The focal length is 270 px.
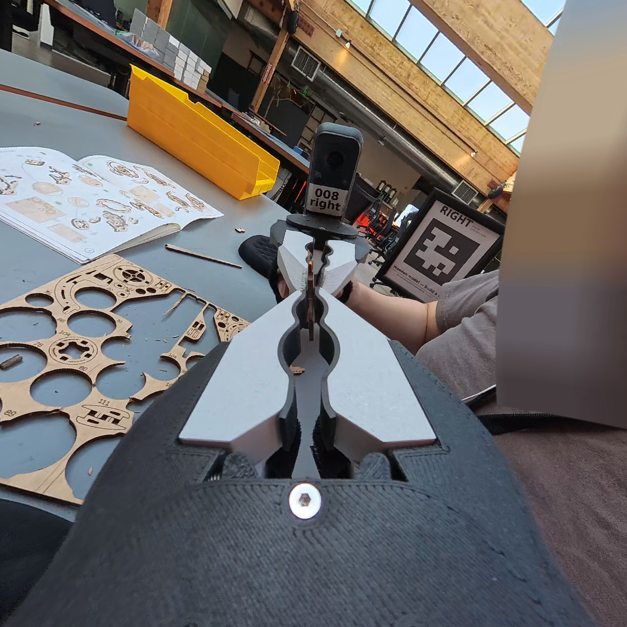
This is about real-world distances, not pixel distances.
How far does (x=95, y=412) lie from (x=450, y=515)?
0.176 m

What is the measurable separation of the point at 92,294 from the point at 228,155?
470mm

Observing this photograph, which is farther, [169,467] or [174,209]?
[174,209]

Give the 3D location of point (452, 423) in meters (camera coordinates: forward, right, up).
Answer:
(0.068, 0.035, -0.028)

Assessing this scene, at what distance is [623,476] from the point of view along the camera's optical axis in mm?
160

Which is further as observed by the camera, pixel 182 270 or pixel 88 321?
pixel 182 270

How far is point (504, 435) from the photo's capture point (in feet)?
0.713

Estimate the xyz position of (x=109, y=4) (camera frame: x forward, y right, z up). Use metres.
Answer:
(2.677, -2.033, 3.090)

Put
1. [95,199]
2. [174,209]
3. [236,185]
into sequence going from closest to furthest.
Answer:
[95,199] → [174,209] → [236,185]

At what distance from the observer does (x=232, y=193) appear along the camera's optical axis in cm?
59.7

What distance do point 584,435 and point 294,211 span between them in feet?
9.207

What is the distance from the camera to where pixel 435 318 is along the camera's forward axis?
39.2cm

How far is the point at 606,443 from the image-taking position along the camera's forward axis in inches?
6.82

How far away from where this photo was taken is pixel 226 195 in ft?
1.896

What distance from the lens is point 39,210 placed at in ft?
0.759

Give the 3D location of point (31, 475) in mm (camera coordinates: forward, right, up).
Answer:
(115, -122, -69)

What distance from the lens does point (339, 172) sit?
253 mm

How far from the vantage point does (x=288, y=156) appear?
1.628m

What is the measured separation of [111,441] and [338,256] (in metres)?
0.182

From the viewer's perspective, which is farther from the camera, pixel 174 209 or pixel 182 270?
pixel 174 209

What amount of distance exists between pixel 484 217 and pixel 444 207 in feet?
0.352

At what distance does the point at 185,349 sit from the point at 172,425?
162 millimetres

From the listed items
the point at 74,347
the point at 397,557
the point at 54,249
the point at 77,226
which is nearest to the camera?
the point at 397,557
